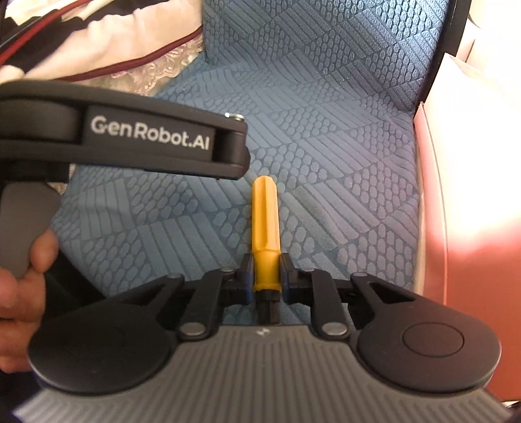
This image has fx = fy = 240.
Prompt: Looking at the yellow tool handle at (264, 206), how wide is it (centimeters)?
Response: 1.6 centimeters.

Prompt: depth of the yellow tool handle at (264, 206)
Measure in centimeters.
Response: 15.5 centimeters.

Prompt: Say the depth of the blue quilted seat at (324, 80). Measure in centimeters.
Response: 32.0 centimeters.

